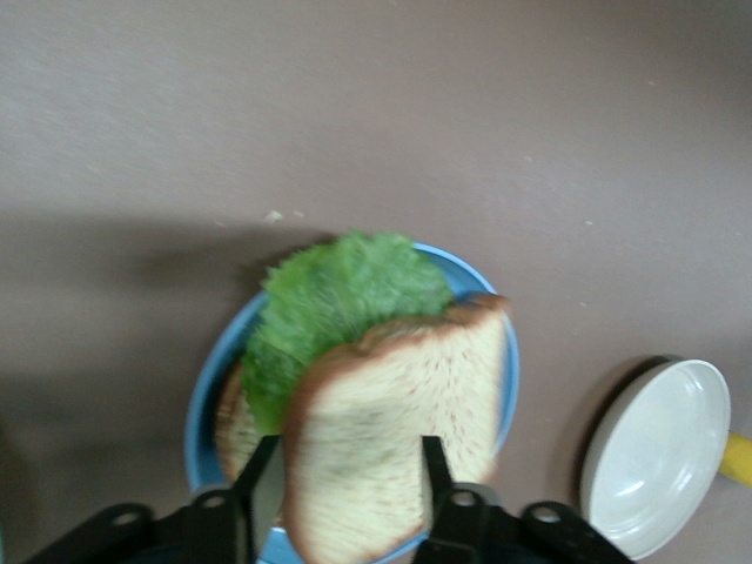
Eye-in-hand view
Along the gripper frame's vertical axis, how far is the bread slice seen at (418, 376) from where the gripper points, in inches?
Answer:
Up by 1.0 in.
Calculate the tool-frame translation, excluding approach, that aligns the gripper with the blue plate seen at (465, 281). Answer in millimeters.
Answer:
Right by 60 mm, up by 57 mm.
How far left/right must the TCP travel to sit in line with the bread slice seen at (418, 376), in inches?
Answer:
Right by 1.0 in.
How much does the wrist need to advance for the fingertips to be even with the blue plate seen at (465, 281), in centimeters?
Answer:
Around 10.5 cm.
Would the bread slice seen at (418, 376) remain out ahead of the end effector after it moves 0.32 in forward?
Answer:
Yep.
